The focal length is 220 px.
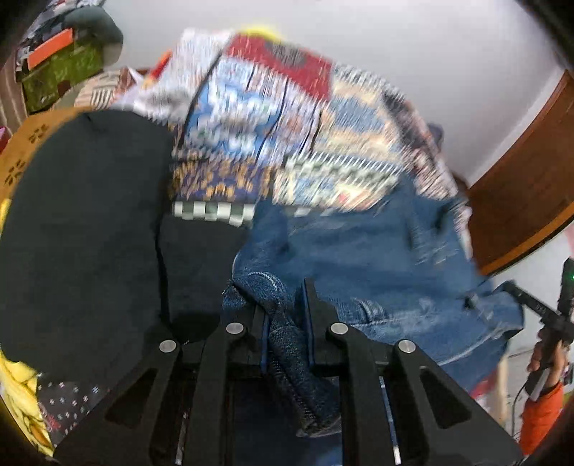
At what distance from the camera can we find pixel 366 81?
1.497 feet

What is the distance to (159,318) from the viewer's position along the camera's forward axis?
0.109 m

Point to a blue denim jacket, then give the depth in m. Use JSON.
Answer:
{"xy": [377, 251], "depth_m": 0.190}

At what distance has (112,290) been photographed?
96 mm

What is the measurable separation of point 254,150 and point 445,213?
0.290 meters

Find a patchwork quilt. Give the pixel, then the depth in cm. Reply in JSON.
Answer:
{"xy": [273, 118], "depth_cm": 31.1}

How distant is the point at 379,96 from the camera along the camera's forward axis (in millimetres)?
439

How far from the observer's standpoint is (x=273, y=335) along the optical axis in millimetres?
91

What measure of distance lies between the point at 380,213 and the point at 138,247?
219 mm

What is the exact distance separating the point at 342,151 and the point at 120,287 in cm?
35.4

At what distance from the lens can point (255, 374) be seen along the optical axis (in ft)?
0.206

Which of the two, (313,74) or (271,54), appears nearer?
(271,54)

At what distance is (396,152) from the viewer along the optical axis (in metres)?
0.350

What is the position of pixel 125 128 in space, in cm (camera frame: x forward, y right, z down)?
(13.9, -14.2, -9.0)

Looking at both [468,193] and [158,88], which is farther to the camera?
[468,193]

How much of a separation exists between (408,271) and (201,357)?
0.186m

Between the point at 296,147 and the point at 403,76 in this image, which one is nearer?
the point at 296,147

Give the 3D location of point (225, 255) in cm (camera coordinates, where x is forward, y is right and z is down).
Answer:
(15.0, -4.3, 1.8)

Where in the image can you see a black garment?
(83,222)

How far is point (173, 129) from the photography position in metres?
0.261
